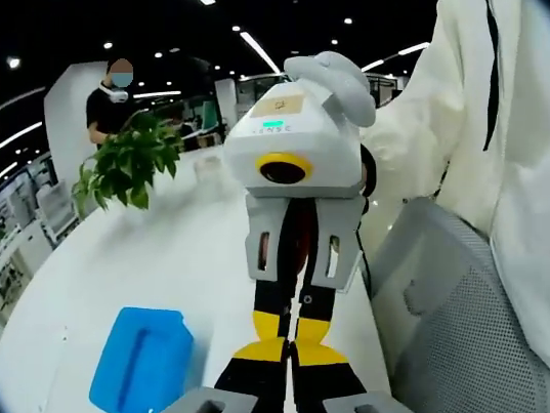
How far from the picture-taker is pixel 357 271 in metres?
0.331

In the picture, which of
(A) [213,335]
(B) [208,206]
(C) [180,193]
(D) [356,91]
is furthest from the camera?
(C) [180,193]

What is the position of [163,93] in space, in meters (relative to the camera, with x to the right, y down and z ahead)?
(-2.664, -2.739, 4.147)

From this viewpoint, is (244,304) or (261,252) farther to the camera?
(244,304)

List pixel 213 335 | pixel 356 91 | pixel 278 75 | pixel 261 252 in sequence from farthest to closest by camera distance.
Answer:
pixel 278 75 → pixel 213 335 → pixel 261 252 → pixel 356 91

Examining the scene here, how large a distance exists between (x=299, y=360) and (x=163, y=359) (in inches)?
10.44

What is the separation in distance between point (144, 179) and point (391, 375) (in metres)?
0.689

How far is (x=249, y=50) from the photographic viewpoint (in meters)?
4.072

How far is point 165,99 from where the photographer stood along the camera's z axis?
4.231 m

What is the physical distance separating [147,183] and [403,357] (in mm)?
704

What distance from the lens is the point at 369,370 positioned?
181 mm

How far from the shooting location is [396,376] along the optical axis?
177mm

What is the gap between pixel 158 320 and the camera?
0.812ft

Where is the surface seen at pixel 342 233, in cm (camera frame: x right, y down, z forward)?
(4.3, 1.6, 13.1)

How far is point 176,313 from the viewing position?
237 mm

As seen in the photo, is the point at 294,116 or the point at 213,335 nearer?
the point at 294,116

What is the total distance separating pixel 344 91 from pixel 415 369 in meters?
0.287

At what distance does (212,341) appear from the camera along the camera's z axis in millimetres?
248

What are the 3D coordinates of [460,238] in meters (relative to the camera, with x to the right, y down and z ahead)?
(0.220, 0.030, 0.186)

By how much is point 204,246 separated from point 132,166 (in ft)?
0.976

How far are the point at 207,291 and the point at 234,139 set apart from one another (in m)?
0.311

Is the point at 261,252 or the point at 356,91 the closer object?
the point at 356,91

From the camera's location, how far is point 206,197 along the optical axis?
0.691 m
